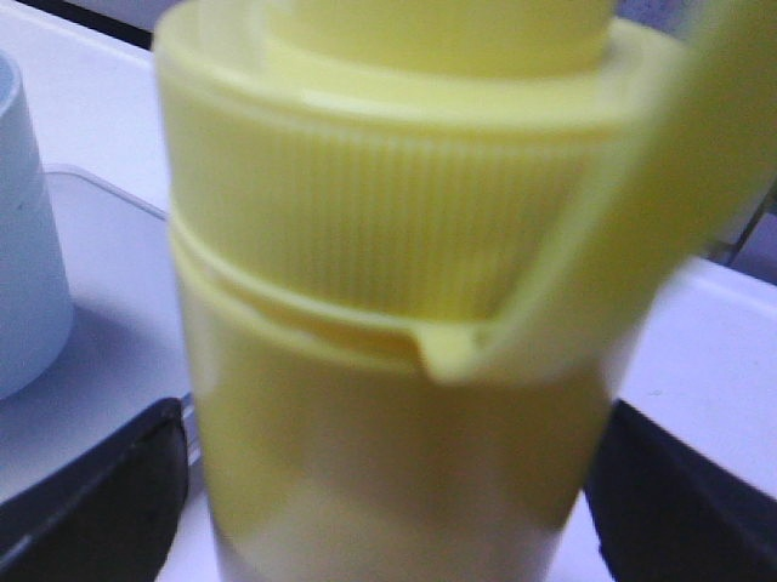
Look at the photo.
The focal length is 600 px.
The gap from the gripper tips to the cup at (37, 308) is around eleven centimetres.
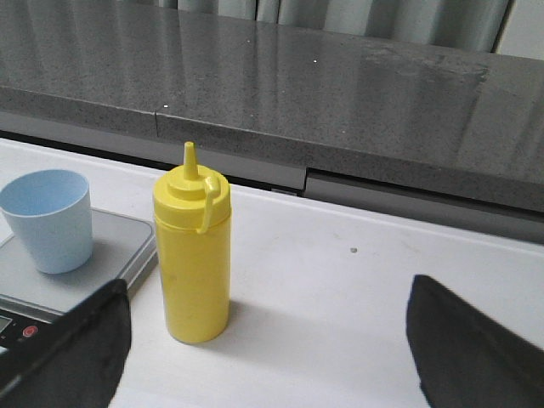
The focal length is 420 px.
The gap from the gripper tips to the cup at (44, 204) is around thirty-seven centimetres.
